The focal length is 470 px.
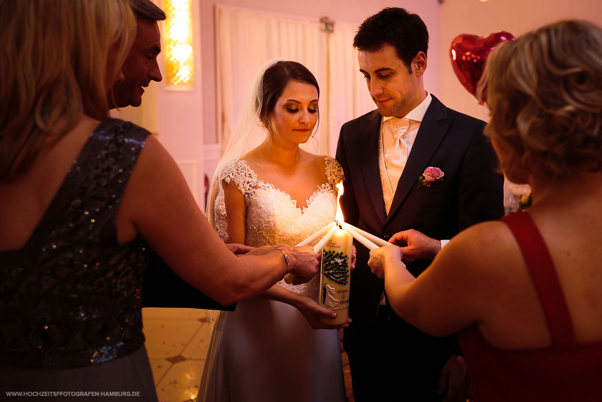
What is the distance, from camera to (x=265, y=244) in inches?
100

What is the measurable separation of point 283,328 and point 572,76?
1767mm

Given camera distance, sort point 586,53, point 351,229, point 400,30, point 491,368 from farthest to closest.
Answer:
point 400,30
point 351,229
point 491,368
point 586,53

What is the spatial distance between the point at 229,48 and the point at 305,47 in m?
1.56

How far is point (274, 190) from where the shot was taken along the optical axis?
256 cm

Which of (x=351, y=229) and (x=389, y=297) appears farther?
(x=351, y=229)

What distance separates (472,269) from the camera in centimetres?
113

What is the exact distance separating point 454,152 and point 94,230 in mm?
1767

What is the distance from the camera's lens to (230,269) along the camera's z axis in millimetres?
1371

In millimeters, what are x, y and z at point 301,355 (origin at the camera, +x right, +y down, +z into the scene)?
(2, 781, 2371)

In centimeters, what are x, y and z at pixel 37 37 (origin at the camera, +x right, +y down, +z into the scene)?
(-63, -39, 111)

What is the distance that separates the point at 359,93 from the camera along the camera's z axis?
9.33m

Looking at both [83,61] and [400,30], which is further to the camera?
[400,30]

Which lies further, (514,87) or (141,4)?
(141,4)

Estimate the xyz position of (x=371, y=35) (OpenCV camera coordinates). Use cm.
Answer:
(38, -89, 253)

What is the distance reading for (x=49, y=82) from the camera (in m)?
1.12

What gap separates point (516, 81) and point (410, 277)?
66cm

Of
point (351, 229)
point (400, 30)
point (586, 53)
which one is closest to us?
point (586, 53)

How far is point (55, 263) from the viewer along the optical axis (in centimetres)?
115

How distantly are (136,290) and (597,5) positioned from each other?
6153mm

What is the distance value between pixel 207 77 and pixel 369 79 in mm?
5941

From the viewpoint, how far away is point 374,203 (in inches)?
96.8

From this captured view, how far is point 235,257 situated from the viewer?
1400mm
